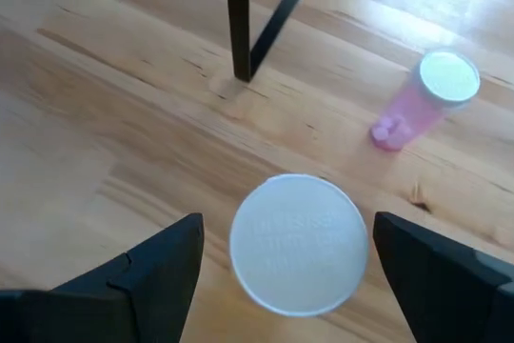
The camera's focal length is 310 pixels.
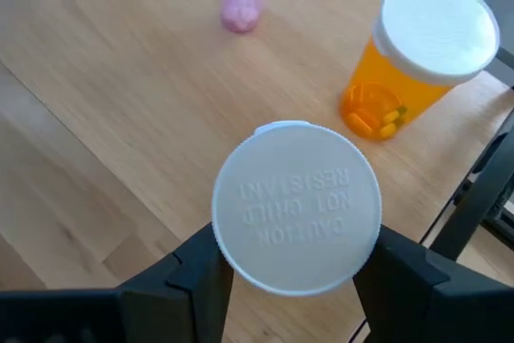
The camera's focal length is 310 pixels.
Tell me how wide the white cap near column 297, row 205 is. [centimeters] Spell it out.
four centimetres
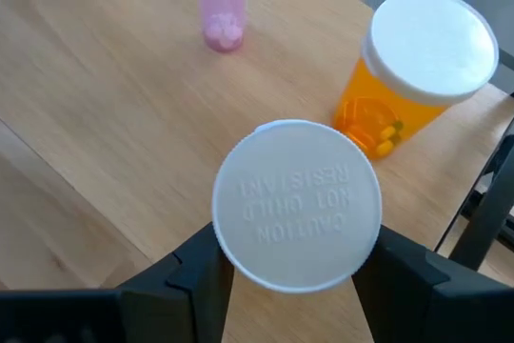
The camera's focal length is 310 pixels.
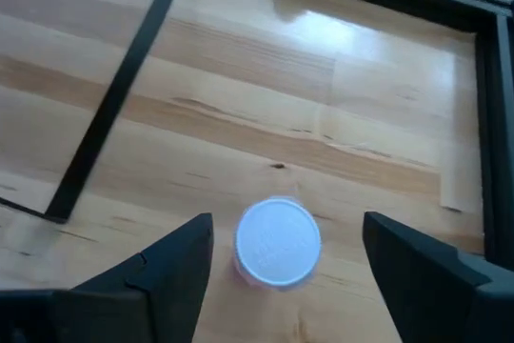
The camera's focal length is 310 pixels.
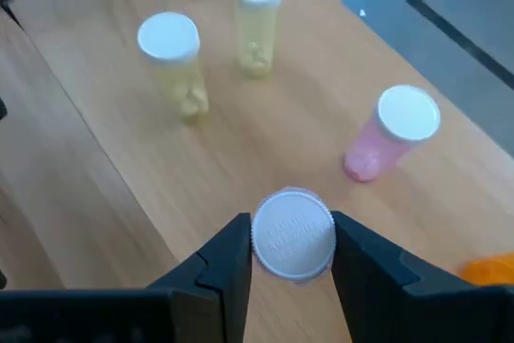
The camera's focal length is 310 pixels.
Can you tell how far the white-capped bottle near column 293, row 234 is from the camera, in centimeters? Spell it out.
nine centimetres
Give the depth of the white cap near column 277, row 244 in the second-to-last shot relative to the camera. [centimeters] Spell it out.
nine centimetres
